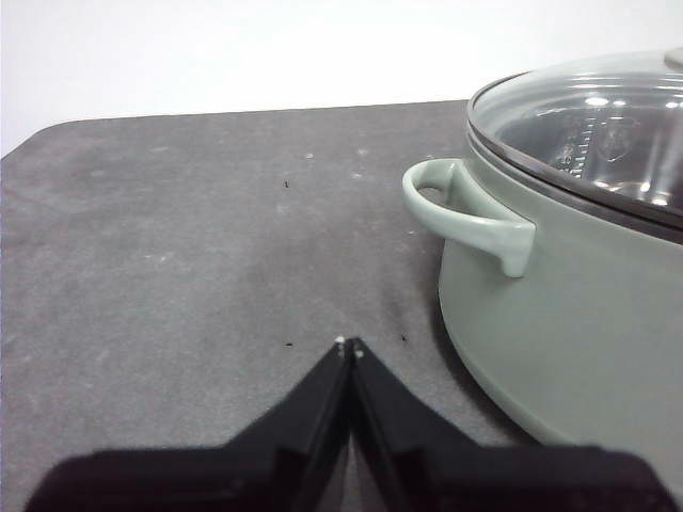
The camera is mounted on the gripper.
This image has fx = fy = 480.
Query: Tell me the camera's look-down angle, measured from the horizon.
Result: 33°
